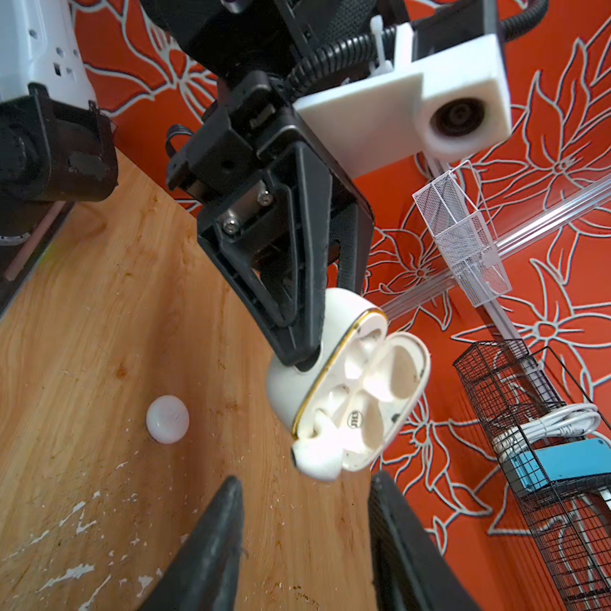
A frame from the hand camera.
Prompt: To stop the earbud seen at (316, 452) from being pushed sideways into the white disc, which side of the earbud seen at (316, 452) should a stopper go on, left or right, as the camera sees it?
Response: left

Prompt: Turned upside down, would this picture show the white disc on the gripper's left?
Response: no

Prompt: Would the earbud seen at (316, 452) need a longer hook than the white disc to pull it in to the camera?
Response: no

